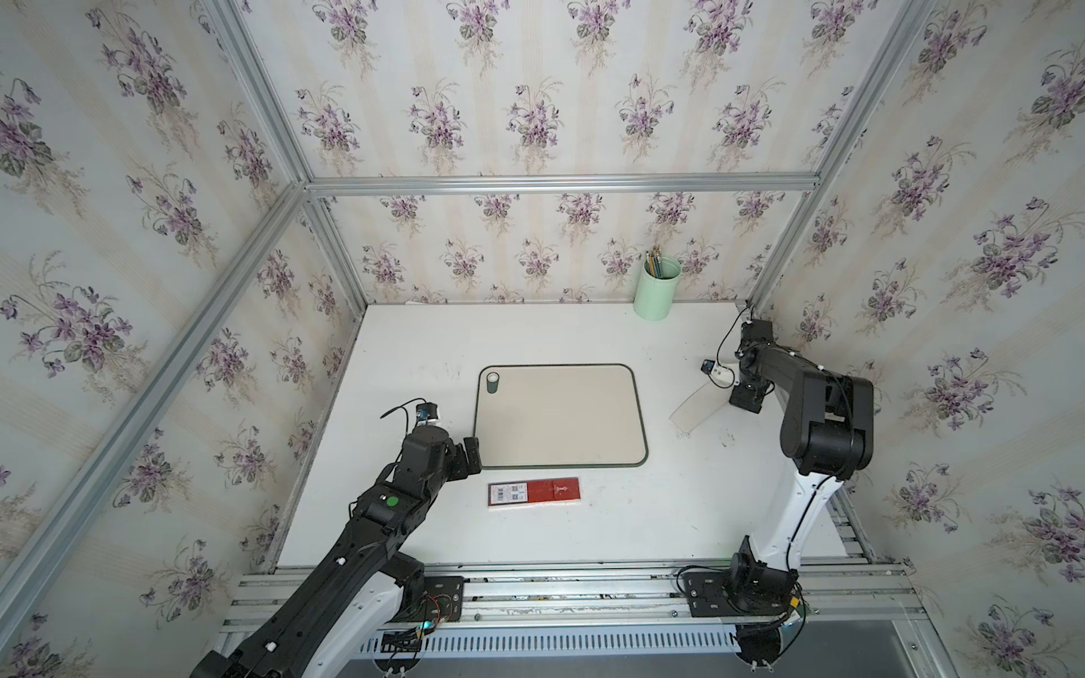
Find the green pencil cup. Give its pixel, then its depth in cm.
(654, 299), 114.4 cm
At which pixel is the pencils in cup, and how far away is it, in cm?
(652, 264), 111.0 cm
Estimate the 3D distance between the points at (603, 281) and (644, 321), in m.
0.169
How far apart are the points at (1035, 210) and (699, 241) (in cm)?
61.2
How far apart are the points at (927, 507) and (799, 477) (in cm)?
39.9
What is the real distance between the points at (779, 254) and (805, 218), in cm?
11.7
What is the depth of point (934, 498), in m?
0.735
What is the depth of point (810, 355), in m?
1.055
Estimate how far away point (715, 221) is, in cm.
108.6
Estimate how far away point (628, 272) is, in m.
1.204
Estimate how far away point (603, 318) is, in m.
1.225
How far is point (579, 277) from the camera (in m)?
1.206
